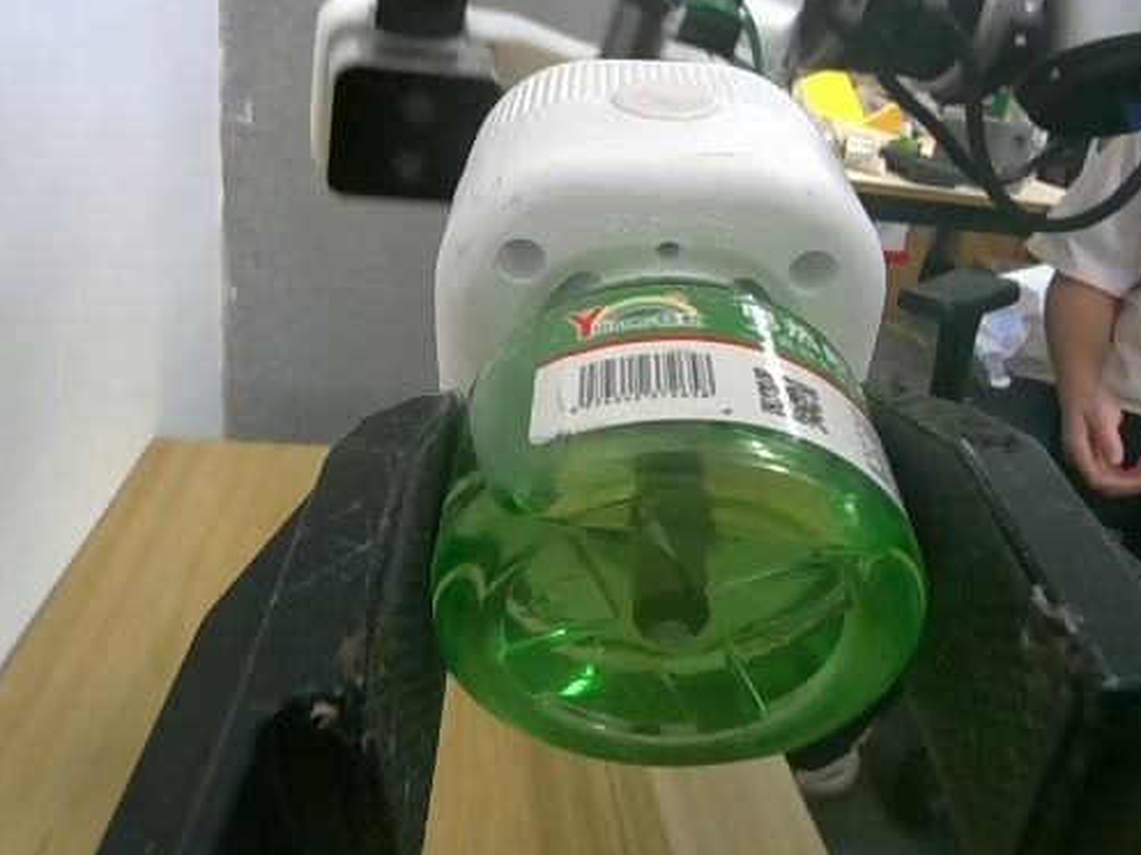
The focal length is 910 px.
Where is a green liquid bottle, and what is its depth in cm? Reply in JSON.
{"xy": [682, 573], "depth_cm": 7.3}
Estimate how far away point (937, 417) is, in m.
0.08
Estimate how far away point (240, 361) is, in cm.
67.3
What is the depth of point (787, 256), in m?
0.10
